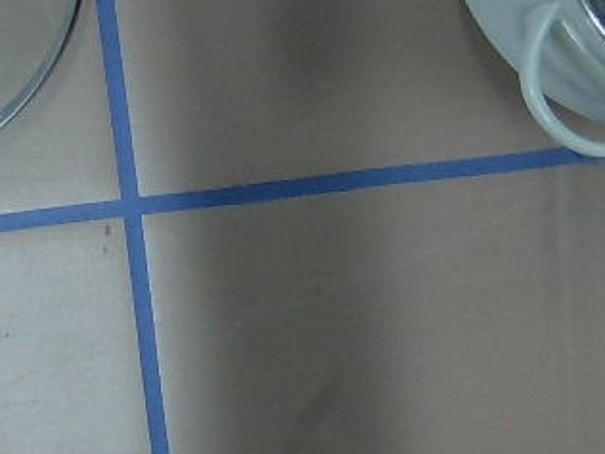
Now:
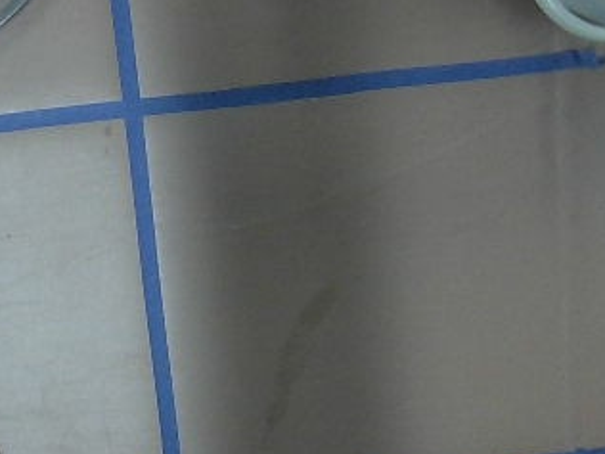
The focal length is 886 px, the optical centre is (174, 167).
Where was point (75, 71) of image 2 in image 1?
[74, 171]
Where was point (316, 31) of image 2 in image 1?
[315, 129]
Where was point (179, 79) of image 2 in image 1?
[177, 177]
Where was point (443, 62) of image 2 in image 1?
[443, 158]
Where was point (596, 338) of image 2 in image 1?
[604, 434]
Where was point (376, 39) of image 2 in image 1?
[375, 136]
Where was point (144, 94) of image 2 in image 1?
[143, 193]
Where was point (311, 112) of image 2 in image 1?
[311, 209]
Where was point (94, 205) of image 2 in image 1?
[94, 304]
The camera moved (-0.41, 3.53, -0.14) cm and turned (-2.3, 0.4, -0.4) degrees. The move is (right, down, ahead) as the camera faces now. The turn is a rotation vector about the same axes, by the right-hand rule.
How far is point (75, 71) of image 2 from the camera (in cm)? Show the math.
Same point in image 1: (74, 171)
Lens distortion: small
Corrected for the turn = (74, 171) rotated by (2.3, -0.4, 0.4) degrees = (68, 135)
Shift in y = 135 - 71 = 64 px
Pixels from centre = 135 - 167 = -32 px
Depth = (focal length * move down - pixels from centre * move ahead) / shift = (886 * 3.53 - (-32) * (-0.14)) / 64 = (3127.58 - 4.48) / 64 = 3123.1 / 64 = 48.8 cm
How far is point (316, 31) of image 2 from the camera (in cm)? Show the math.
Same point in image 1: (315, 129)
Lens distortion: small
Corrected for the turn = (315, 129) rotated by (2.3, -0.4, 0.4) degrees = (309, 94)
Shift in y = 94 - 31 = 63 px
Pixels from centre = 94 - 167 = -73 px
Depth = (focal length * move down - pixels from centre * move ahead) / shift = (886 * 3.53 - (-73) * (-0.14)) / 63 = (3127.58 - 10.22) / 63 = 3117.36 / 63 = 49.5 cm
